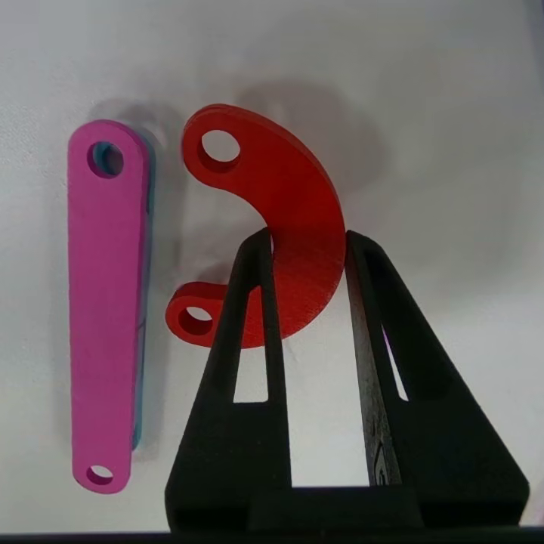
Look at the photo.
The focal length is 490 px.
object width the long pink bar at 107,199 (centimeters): 2.1
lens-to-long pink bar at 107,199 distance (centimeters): 12.7
